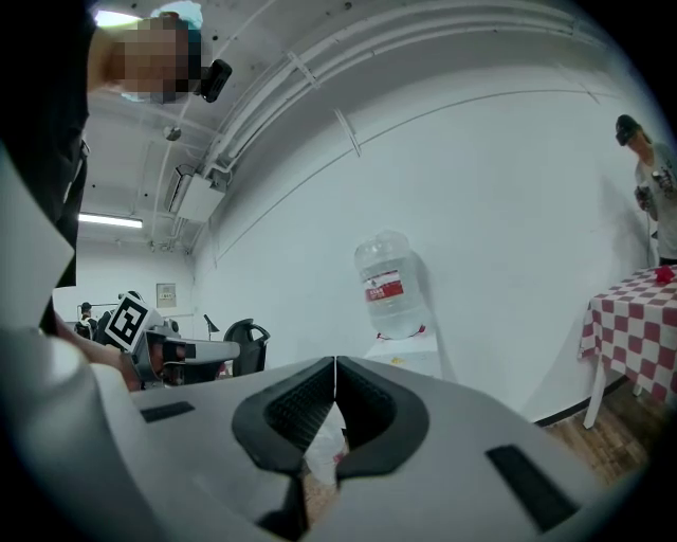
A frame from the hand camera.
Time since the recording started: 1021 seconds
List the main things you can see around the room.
Water jug, checkered tablecloth, chair, people, ceiling pipes
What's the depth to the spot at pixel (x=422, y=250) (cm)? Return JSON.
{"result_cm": 76.9}
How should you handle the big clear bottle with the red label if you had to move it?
Support it firmly from below and keep it upright, since it could be heavy and may spill.
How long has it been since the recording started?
1021 seconds
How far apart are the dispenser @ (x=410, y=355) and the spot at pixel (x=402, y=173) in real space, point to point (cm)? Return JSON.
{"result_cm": 95.2}
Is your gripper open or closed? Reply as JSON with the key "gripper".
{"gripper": "closed"}
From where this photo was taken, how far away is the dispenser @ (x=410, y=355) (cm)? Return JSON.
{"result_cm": 51.5}
